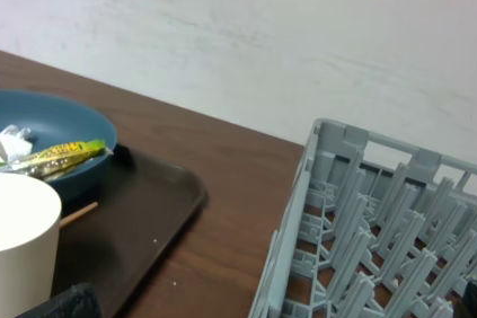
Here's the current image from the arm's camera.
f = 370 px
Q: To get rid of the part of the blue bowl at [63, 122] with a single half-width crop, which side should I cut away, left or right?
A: left
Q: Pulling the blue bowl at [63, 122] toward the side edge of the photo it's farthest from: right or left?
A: right
